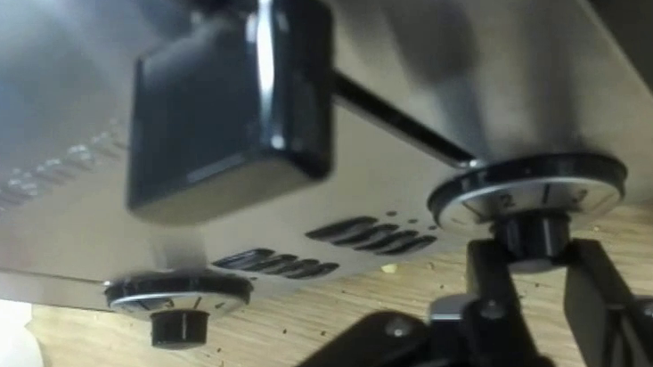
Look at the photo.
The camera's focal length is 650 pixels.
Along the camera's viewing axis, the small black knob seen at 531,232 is 0.148 m out.
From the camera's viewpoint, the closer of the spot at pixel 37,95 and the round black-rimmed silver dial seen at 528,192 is the spot at pixel 37,95.
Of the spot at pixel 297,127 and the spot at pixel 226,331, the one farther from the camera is the spot at pixel 226,331.
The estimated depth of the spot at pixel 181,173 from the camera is 0.084 m.
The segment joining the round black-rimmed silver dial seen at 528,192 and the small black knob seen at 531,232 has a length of 0.015 m.
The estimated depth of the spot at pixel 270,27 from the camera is 0.081 m.
